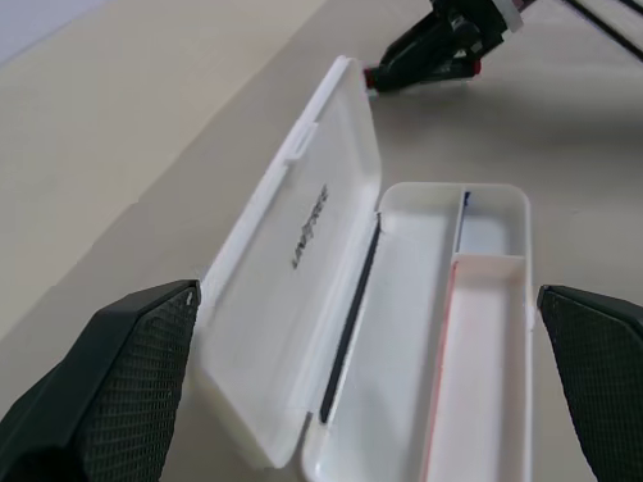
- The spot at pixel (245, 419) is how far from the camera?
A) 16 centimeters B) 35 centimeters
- A
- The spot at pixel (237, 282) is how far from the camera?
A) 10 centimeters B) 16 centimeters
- B
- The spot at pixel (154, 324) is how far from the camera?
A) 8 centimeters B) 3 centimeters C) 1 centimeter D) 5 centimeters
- A
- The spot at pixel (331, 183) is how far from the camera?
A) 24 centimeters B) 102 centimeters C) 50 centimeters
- A
